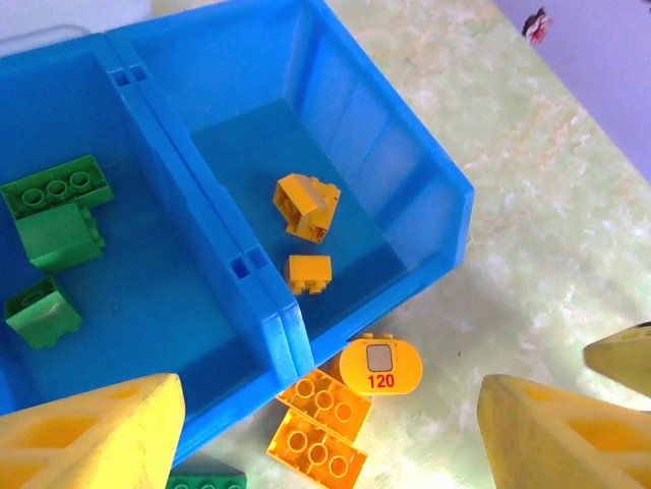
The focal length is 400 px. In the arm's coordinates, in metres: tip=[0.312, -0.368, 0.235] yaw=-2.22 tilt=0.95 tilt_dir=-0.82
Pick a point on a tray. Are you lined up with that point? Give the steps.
Tray: pixel (276, 341)
Going straight down, the gripper lands at: (265, 400)
Offset right in the image ≈ 0.000 m
Offset up in the image ≈ 0.029 m
Image right, in the arm's axes = (cos(yaw), sin(yaw)) = (cos(-2.22), sin(-2.22)) = (-0.605, -0.797)
Image up, in the arm's axes = (-sin(yaw), cos(yaw)) = (0.797, -0.605)
Move = offset right · image right + offset up · image up = 0.000 · (-0.605, -0.797) + 0.029 · (0.797, -0.605) = (0.023, -0.018) m
New position = tip + move = (0.312, -0.368) + (0.023, -0.018) = (0.335, -0.386) m
Distance to move = √(0.023² + (-0.018)²) = 0.029 m
Lined up (within 0.02 m)? 0.029 ≥ 0.02, so no
